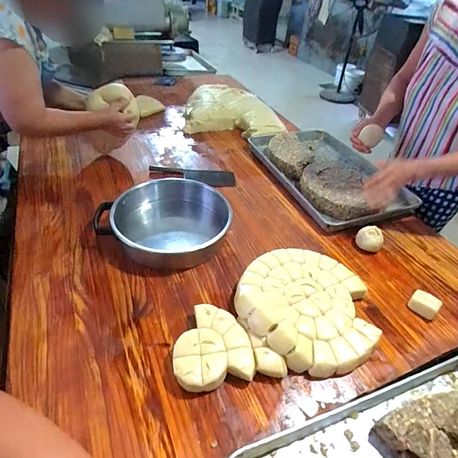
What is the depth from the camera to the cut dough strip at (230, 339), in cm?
67.6
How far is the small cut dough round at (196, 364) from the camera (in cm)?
63.6
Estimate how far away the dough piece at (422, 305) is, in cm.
78.1
